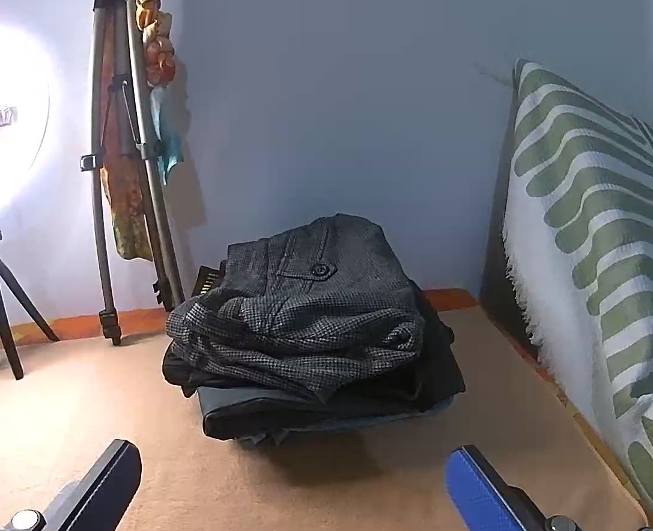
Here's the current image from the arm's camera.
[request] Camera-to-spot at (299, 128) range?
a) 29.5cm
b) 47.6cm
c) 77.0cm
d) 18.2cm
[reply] b)
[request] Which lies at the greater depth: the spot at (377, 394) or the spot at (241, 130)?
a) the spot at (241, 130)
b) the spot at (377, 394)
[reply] a)
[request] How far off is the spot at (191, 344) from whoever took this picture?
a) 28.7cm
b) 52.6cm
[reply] a)
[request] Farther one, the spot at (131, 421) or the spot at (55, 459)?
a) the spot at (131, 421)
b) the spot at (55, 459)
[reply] a)
